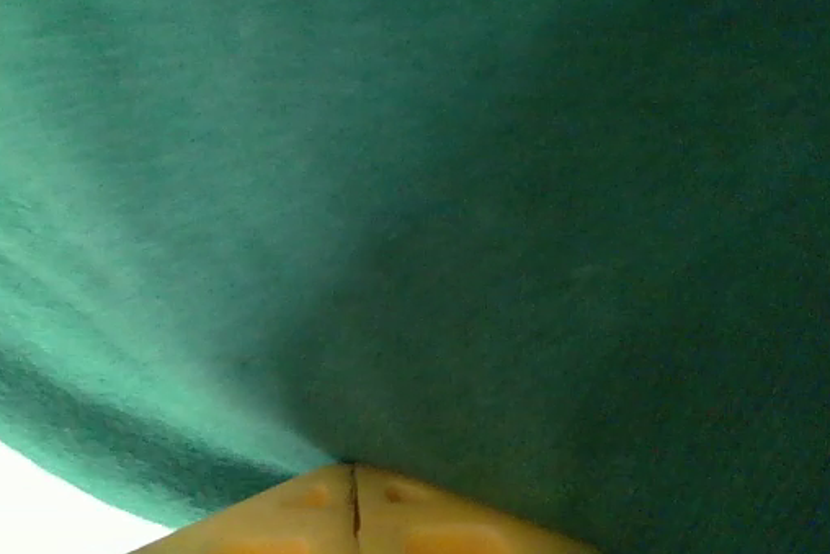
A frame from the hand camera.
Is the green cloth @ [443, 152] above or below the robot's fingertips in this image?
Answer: Above.
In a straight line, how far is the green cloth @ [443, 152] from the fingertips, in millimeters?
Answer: 52 millimeters.
